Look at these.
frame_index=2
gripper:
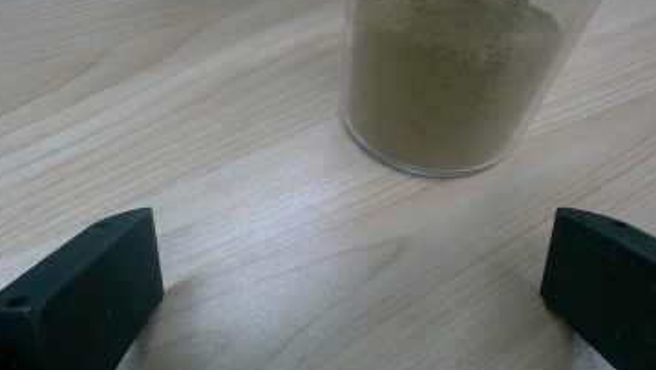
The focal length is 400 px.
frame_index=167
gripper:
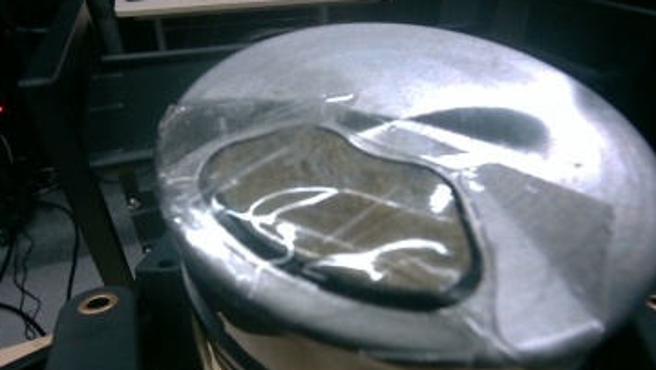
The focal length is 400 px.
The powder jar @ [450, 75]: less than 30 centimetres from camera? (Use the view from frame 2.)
Yes.
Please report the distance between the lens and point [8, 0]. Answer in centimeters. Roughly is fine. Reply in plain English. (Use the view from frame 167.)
The z-distance from the camera to point [8, 0] is 119 centimetres.
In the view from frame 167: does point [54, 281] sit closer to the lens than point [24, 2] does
Yes.
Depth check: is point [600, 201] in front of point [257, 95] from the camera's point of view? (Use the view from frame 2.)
Yes.
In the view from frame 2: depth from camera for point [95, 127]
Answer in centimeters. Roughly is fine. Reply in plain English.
In camera coordinates, point [95, 127] has a depth of 17 centimetres.
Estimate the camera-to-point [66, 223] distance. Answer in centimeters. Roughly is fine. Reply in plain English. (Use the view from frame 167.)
Point [66, 223] appears at a camera distance of 161 centimetres.
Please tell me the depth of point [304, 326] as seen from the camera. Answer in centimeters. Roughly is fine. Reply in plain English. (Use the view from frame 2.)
In camera coordinates, point [304, 326] has a depth of 12 centimetres.
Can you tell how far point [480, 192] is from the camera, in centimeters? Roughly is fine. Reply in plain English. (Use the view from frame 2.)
Looking through the camera, point [480, 192] is about 16 centimetres away.
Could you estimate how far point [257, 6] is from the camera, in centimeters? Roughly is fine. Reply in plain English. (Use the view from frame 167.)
The distance between the lens and point [257, 6] is 152 centimetres.
